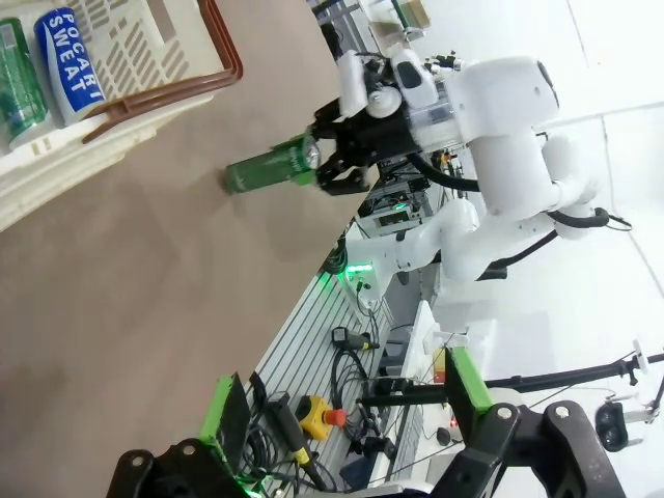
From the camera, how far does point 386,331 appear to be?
1308 mm

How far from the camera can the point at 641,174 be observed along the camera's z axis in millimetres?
3246

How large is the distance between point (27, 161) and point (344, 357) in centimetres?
96.8

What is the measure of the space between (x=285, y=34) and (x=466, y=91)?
1.908 ft

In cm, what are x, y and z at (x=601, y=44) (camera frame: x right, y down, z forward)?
(283.7, -223.1, 279.0)

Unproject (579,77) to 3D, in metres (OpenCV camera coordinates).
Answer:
(2.648, -1.910, 3.110)

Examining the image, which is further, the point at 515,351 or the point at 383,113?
the point at 515,351

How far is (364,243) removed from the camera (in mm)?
1097

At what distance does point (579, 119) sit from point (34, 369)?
15.062 feet

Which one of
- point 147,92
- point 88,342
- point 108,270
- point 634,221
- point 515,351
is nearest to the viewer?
point 147,92

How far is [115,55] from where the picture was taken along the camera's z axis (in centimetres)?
30.4

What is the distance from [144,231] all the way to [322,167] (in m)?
0.23

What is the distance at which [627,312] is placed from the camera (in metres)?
2.50

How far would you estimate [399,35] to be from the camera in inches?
100.33

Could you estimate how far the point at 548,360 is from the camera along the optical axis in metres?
1.11

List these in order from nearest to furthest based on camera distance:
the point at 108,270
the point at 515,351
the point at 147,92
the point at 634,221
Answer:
the point at 147,92
the point at 108,270
the point at 515,351
the point at 634,221

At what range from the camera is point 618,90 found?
9.672 feet

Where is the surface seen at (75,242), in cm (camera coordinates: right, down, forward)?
(-26.4, -1.3, 32.4)

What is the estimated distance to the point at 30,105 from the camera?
240mm

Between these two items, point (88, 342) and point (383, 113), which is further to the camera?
point (383, 113)

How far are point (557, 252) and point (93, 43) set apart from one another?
14.224ft

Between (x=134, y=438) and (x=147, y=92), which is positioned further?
(x=134, y=438)

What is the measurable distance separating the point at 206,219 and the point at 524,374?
3.626 ft
